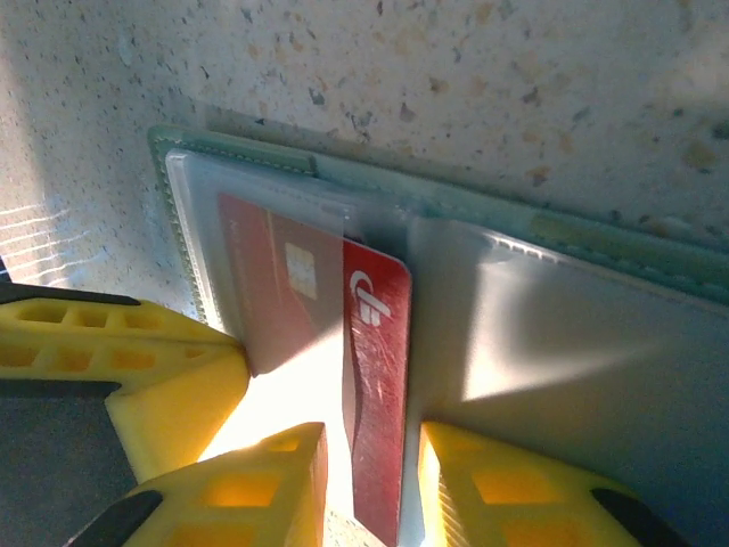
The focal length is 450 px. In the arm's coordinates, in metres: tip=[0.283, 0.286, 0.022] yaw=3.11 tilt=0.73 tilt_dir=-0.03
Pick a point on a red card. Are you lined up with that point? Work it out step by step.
Red card: at (376, 377)
Going straight down, the gripper lands at: (384, 433)
Gap right in the image ~ -0.001 m
Gap up in the image ~ 0.015 m
Image right, in the arm's axes = (cos(yaw), sin(yaw)) = (cos(3.11), sin(3.11)) = (-1.000, 0.032)
Image up, in the arm's axes = (-sin(yaw), cos(yaw)) = (-0.032, -1.000)
Move = gap right * image right + gap up * image up = -0.001 * (-1.000, 0.032) + 0.015 * (-0.032, -1.000) = (0.001, -0.015) m
Target = tip + move = (0.283, 0.286) + (0.001, -0.015) = (0.284, 0.271) m
Length of the move = sqrt(0.001**2 + (-0.015)**2) = 0.015 m
Lined up (within 0.02 m)? 0.015 < 0.02, so yes
